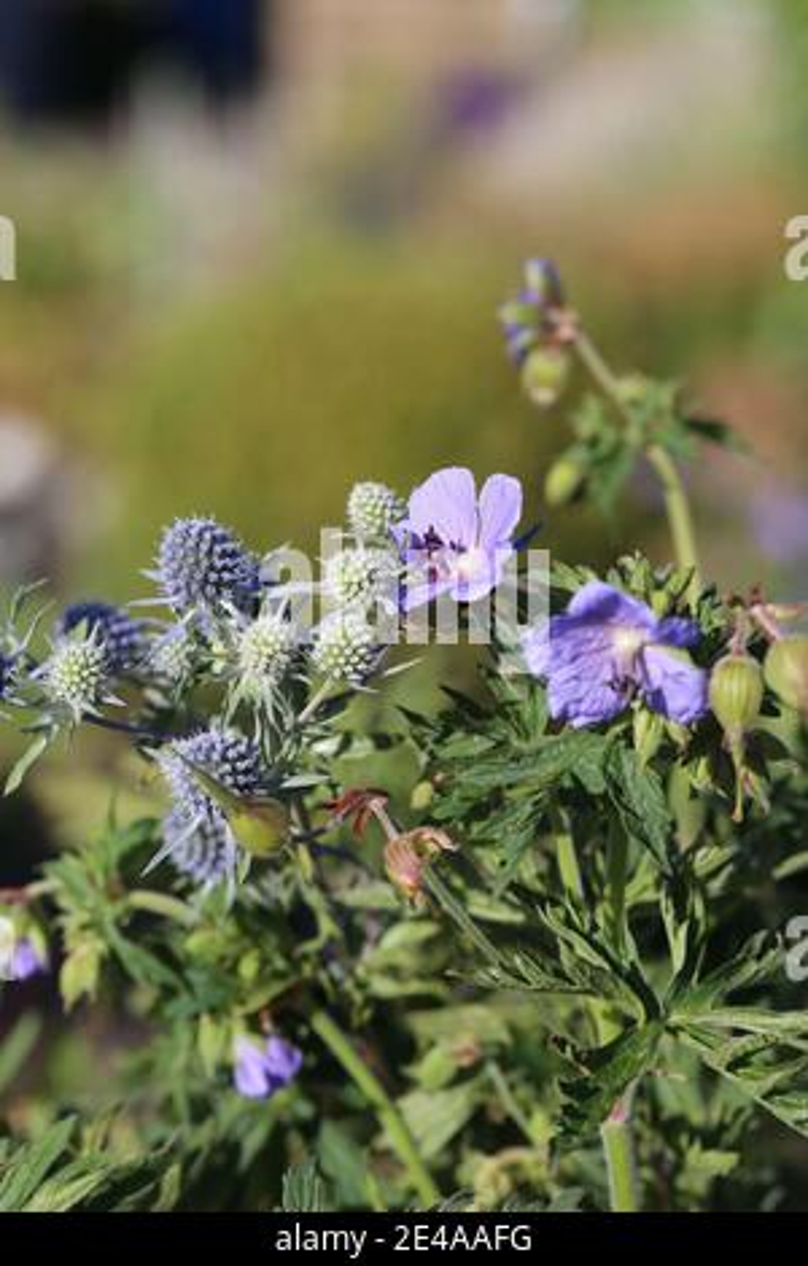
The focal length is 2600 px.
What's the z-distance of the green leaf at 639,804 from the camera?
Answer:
About 47.9 cm.
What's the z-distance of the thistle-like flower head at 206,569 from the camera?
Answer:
About 51.0 cm.
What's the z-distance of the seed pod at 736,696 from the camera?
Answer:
About 46.6 cm.
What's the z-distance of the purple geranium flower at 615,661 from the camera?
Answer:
About 47.4 cm.
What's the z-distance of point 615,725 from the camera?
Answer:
About 49.2 cm.
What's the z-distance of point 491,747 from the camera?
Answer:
About 49.8 cm.
